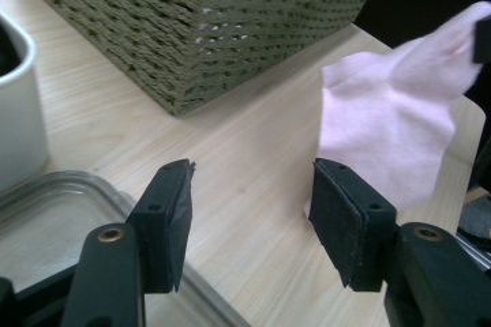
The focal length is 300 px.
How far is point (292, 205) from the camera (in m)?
0.218
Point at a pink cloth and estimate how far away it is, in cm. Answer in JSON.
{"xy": [390, 91], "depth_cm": 16.8}
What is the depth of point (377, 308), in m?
0.187
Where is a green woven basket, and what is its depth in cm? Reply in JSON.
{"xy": [188, 47], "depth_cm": 18.7}
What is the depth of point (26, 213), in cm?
16.1
